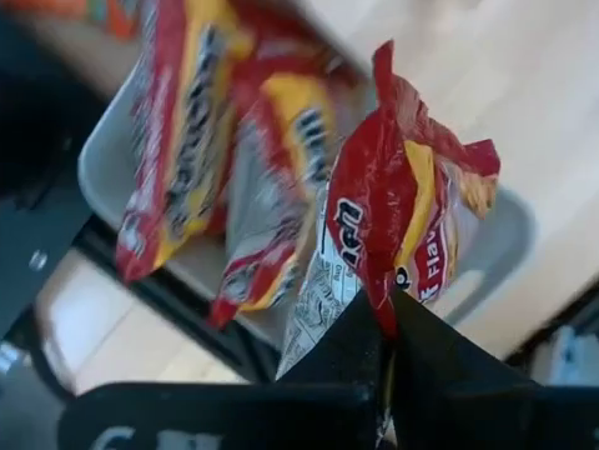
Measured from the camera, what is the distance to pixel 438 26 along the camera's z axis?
24.7 centimetres

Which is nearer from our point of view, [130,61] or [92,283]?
[130,61]

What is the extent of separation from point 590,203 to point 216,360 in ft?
0.974

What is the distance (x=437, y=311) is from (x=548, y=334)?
0.093 metres

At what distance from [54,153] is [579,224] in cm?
35.3

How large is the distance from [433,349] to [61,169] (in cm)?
26.9

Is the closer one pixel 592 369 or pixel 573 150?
pixel 573 150

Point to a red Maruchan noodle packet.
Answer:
(392, 213)

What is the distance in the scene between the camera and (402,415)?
78 mm

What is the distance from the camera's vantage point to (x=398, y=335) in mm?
79

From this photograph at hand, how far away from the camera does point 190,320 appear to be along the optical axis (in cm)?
30.4

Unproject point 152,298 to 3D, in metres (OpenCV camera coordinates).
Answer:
(-0.105, 0.053, 0.303)

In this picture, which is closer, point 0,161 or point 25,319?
point 0,161

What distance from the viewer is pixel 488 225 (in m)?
0.281

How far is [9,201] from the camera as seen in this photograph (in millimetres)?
262

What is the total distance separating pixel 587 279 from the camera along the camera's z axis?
286mm

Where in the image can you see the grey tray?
(102, 160)

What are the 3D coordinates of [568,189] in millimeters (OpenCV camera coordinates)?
(191, -25, 268)

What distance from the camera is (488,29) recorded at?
0.245 metres
